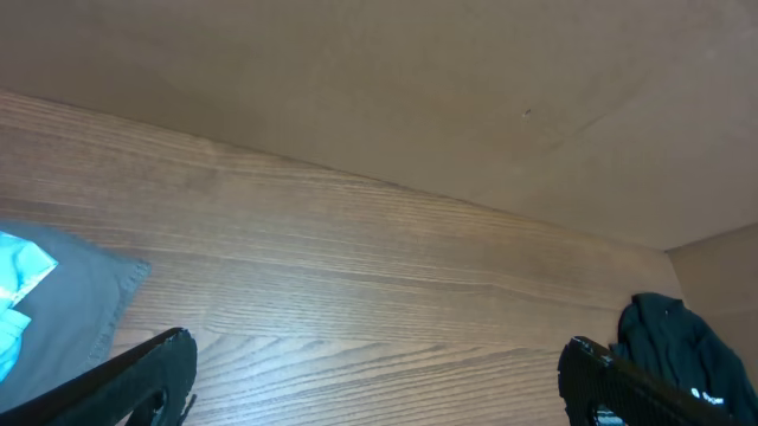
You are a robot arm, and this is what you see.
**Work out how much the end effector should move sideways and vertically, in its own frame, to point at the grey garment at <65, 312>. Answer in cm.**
Move the gripper 26.3 cm left and 14.2 cm down.

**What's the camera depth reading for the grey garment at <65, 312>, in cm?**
It's about 31.8 cm away.

